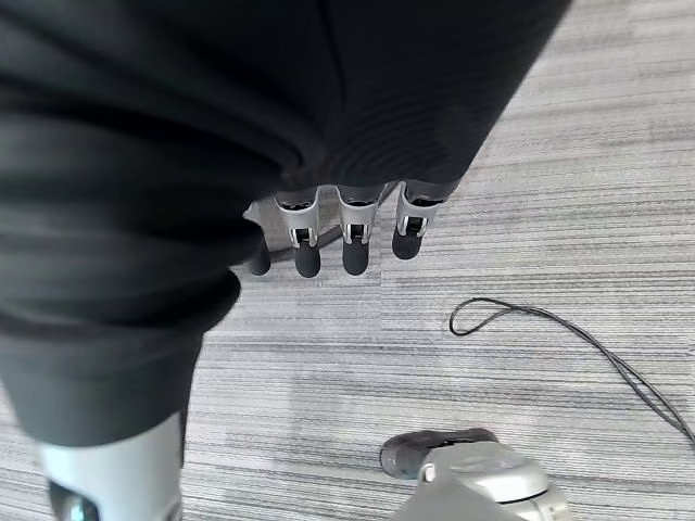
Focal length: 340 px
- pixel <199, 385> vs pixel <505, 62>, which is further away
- pixel <199, 385>
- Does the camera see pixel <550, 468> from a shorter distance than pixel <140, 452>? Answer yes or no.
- no
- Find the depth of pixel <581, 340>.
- 538 mm
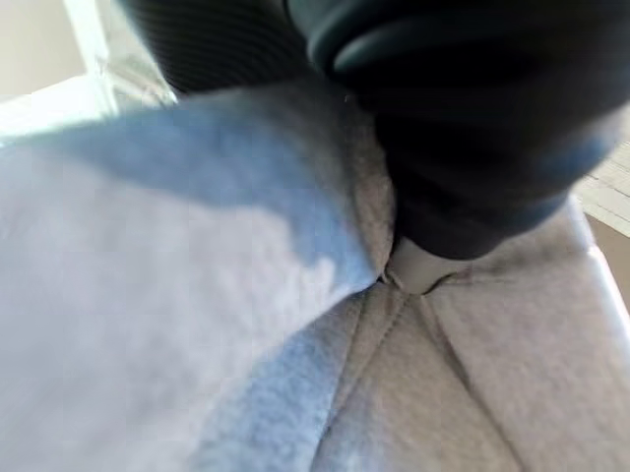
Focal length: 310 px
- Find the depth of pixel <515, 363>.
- 83 mm
